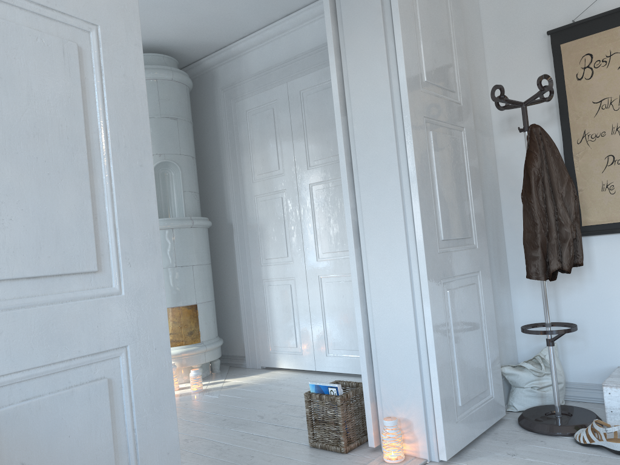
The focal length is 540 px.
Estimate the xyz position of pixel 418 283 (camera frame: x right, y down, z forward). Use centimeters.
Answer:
(46, 18, 231)

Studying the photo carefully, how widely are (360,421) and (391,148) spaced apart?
1311 millimetres

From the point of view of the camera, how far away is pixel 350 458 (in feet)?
7.94

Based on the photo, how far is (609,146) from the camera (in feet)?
9.08

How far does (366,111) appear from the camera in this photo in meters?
2.42

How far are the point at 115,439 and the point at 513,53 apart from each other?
2.93 meters

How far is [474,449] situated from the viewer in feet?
7.81

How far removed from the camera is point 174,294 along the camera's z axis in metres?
4.29

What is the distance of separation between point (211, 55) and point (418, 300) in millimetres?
3413

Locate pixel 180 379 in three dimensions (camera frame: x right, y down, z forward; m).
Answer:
(-1.05, 1.11, 4.35)

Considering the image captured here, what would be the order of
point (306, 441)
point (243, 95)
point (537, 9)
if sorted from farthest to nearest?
point (243, 95)
point (537, 9)
point (306, 441)

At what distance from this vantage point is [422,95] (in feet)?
7.77

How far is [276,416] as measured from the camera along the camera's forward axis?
319 centimetres

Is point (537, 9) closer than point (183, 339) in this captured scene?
Yes

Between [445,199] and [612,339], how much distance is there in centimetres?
127

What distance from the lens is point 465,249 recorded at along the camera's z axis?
257cm

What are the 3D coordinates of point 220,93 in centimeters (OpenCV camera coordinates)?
(-80, -133, 480)

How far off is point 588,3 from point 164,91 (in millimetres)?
3105

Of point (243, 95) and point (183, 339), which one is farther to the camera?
point (243, 95)

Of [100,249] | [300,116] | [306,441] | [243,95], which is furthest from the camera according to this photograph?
[243,95]

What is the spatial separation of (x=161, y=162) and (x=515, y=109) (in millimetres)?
2736

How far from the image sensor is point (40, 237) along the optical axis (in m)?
1.04

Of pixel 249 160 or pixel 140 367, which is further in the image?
pixel 249 160
